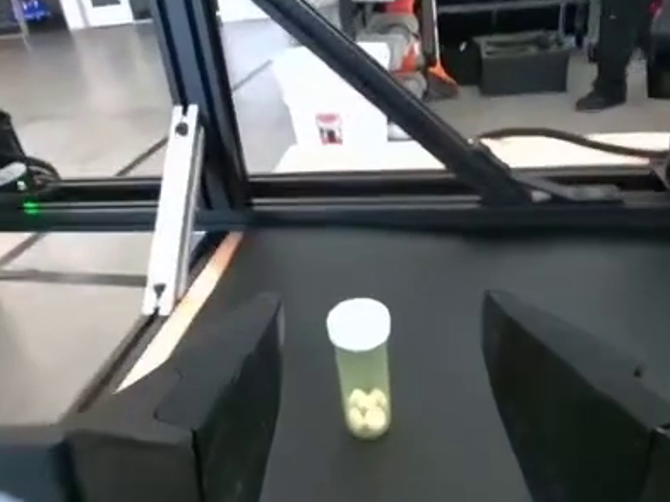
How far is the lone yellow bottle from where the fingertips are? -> Something like 5.4 inches.
